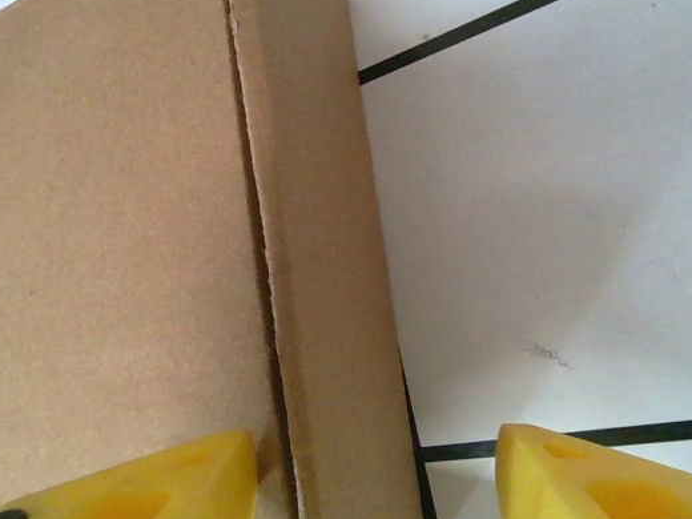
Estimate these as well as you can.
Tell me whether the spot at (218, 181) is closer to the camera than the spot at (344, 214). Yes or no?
yes

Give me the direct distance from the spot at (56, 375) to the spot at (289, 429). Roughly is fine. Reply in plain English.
The distance separating the spot at (56, 375) and the spot at (289, 429) is roughly 7cm.

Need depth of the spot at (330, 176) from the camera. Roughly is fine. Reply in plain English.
From the look of it, the spot at (330, 176) is 12cm from the camera.

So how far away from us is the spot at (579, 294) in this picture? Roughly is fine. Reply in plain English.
The camera sees the spot at (579, 294) at a depth of 12cm.

